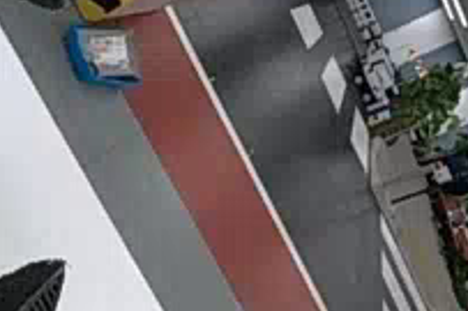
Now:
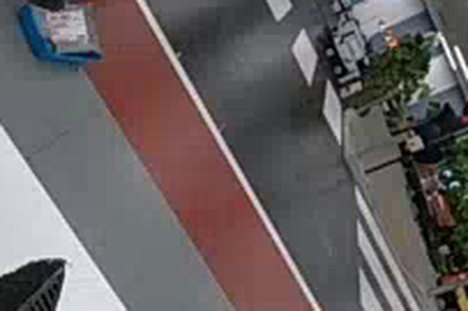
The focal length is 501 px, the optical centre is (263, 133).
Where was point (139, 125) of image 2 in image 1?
[172, 148]
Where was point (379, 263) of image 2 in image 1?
[402, 296]
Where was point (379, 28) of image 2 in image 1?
[408, 57]
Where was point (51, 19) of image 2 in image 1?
[95, 44]
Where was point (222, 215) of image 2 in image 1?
[248, 240]
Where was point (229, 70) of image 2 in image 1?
[259, 96]
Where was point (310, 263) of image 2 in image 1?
[333, 293]
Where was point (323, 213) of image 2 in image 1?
[348, 242]
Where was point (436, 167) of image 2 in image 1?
[464, 199]
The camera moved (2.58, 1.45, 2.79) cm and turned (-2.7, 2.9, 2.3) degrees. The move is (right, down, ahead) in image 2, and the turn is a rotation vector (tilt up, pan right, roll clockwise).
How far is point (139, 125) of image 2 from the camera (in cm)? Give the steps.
Match in image 1: (172, 148)
Lens distortion: small
Corrected for the turn = (172, 148) rotated by (2.7, -2.9, -2.3) degrees = (146, 129)
Shift in x = 146 - 139 = 7 px, too small to triangulate
Depth ≈ 221.9 cm
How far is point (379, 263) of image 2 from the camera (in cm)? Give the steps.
Match in image 1: (402, 296)
Lens distortion: small
Corrected for the turn = (402, 296) rotated by (2.7, -2.9, -2.3) degrees = (379, 263)
Shift in x = 379 - 379 = 0 px, too small to triangulate
Depth ≈ 568.9 cm
